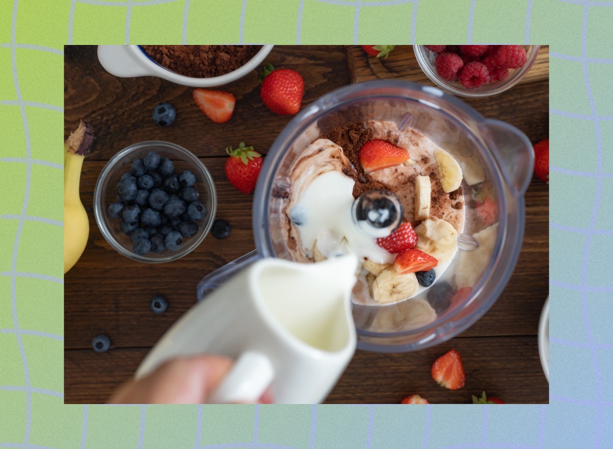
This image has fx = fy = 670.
[request] Say which is nearer to the lens: the white ceramic pitcher at (272, 330) or the blender jug at (480, 168).
Options: the blender jug | the white ceramic pitcher
[reply] the white ceramic pitcher
[request] Straight-line distance, the blender jug at (480, 168) to the white ceramic pitcher at (272, 330)?
Options: 38 cm | 21 cm
[reply] 21 cm
[request] Could you estimate how far the bowl of raspberries at (475, 67) is from the camera?
Options: 50 cm | 30 cm
[reply] 50 cm
